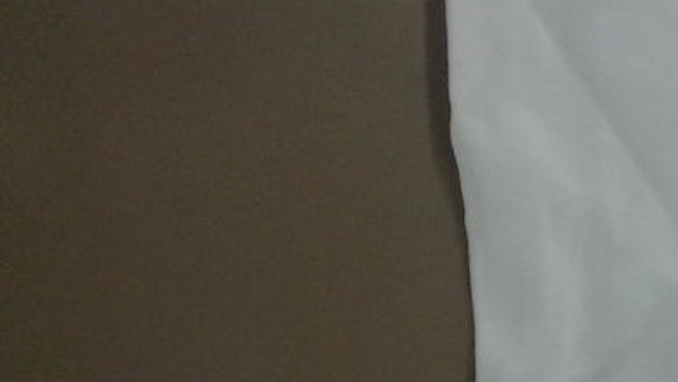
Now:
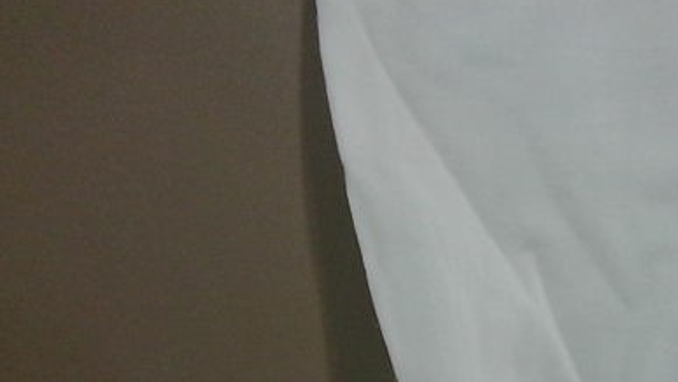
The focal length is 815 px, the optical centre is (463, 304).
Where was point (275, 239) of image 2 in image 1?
[390, 186]
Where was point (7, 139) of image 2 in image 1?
[76, 65]
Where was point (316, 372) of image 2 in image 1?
[437, 348]
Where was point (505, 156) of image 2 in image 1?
[670, 85]
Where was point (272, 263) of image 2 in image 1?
[385, 215]
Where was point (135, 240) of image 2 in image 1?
[224, 187]
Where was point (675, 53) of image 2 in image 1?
out of view
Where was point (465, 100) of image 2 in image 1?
[621, 15]
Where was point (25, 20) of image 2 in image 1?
out of view
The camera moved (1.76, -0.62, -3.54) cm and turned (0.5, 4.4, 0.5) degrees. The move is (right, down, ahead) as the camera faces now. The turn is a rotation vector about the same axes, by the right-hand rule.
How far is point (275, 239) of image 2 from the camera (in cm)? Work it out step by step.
Same point in image 1: (390, 186)
Lens distortion: small
Corrected for the turn = (390, 186) rotated by (-0.5, -4.4, -0.5) degrees = (325, 193)
Disparity in x = 325 − 275 = 50 px
Pixels from centre = 325 − 463 = -138 px
Depth = (focal length × move right − pixels from centre × move ahead) ÷ disparity = (815 × 1.76 − (-138) × (-3.54)) ÷ 50 = (1434.4 − 488.52) ÷ 50 = 945.88 ÷ 50 = 18.9 cm
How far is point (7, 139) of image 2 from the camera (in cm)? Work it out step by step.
Same point in image 1: (76, 65)
Lens distortion: small
Corrected for the turn = (76, 65) rotated by (-0.5, -4.4, -0.5) degrees = (-5, 67)
Disparity in y = 67 − 139 = -72 px
Pixels from centre = 67 − 304 = -237 px
Depth = (focal length × move down − pixels from centre × move ahead) ÷ disparity = (815 × (-0.62) − (-237) × (-3.54)) ÷ (-72) = (-505.3 − 838.98) ÷ (-72) = -1344.28 ÷ (-72) = 18.7 cm
